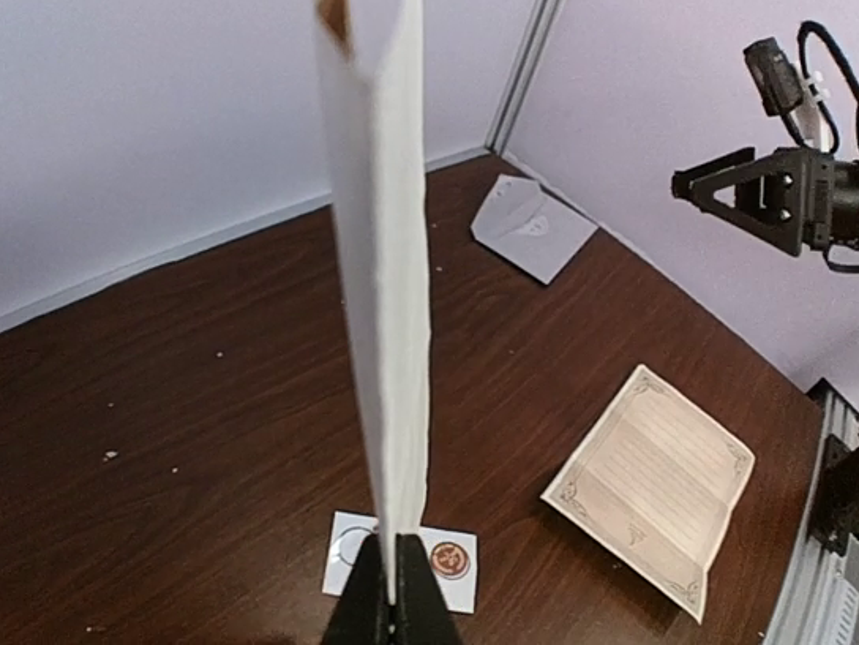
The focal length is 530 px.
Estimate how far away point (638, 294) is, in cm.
68.6
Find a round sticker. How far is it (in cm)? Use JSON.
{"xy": [452, 562], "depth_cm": 37.2}
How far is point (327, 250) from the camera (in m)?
0.611
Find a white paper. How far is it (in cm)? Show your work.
Position in the image: (521, 225)
Opposite edges: (487, 197), (572, 254)
Apparent size = √((572 − 487)² + (254 − 197)²) = 102 px
True size ≈ 14.6 cm
Distance = focal length × true size / apparent size = 530 × 14.6 / 102 = 75.9 cm
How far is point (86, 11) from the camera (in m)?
0.344
